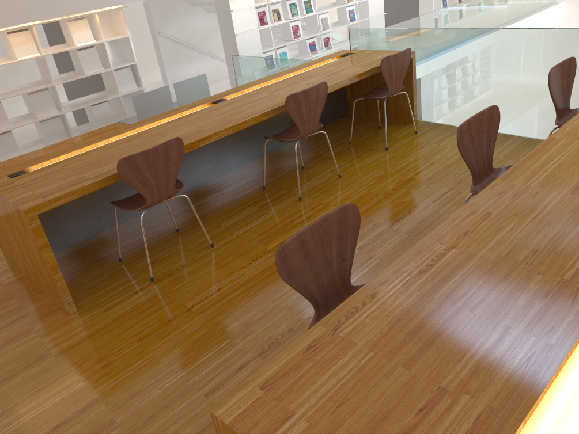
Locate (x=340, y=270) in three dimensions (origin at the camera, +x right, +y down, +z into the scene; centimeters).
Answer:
(17, 18, 171)

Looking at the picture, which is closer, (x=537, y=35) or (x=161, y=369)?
(x=161, y=369)

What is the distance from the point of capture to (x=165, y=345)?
7.43 feet

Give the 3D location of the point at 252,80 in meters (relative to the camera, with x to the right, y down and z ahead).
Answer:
(-0.45, -1.64, 6.11)

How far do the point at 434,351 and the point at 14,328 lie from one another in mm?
2202

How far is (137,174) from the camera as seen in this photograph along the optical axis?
2548 mm

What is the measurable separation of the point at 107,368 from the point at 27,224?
0.76 metres

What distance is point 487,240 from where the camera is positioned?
1539 mm

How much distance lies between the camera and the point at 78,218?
3249 mm

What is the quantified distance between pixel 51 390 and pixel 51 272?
0.59 m

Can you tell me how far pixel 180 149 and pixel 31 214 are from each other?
777 millimetres

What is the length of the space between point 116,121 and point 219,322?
491 cm

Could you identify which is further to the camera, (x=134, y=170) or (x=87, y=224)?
(x=87, y=224)

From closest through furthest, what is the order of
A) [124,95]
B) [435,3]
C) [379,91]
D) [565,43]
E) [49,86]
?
[565,43]
[379,91]
[49,86]
[124,95]
[435,3]

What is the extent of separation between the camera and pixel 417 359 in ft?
3.78

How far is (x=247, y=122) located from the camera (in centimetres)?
310

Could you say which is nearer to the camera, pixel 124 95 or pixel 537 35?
pixel 537 35

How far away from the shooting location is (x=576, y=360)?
1110 millimetres

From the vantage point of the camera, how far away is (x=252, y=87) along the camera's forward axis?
151 inches

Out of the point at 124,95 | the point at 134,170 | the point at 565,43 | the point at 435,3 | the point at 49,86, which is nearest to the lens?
the point at 134,170

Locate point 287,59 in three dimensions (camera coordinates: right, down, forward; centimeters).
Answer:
(-2, -169, 547)

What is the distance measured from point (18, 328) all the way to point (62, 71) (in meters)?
6.40

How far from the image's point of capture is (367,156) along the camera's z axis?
3.89 m
